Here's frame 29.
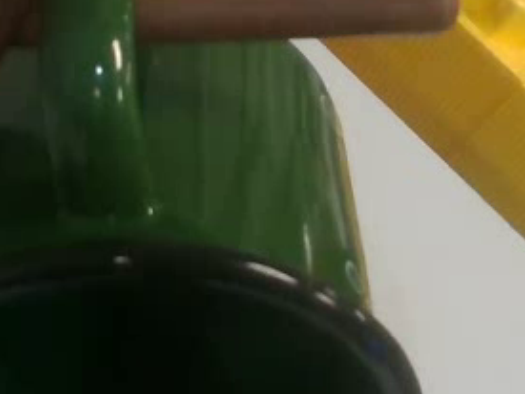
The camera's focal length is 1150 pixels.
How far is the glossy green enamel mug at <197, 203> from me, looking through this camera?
Approximately 6.5 inches.

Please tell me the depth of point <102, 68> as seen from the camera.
Approximately 5.9 inches.

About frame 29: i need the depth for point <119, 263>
Approximately 6.0 inches.

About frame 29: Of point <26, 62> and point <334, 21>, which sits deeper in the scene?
Point <26, 62>.

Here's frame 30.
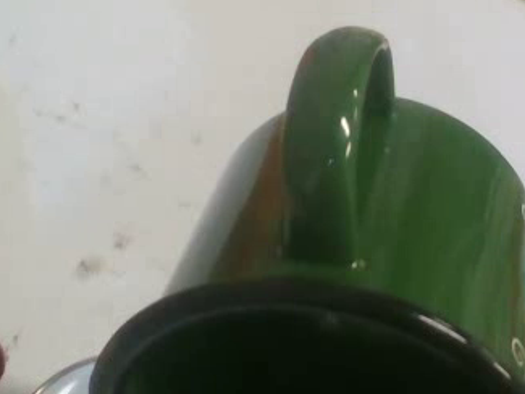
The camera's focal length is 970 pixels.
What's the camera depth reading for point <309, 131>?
Approximately 5.8 inches.

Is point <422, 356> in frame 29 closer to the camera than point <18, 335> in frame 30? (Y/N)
N.

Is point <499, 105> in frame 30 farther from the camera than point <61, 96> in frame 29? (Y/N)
Y.

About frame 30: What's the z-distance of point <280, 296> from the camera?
Approximately 5.7 inches.

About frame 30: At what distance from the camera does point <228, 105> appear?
Approximately 21.0 inches.

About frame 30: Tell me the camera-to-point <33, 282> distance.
Approximately 18.1 inches.

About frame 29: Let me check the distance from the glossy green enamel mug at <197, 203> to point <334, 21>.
Approximately 1.3 inches.

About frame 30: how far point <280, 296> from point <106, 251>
Approximately 13.4 inches.

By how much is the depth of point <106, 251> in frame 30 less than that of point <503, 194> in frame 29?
18.3 inches.

